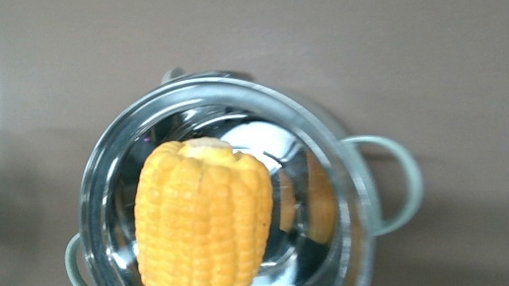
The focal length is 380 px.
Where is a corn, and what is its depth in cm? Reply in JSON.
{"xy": [204, 199], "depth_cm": 12.4}
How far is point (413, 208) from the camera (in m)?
0.364
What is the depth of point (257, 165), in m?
0.134
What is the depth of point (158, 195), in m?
0.128
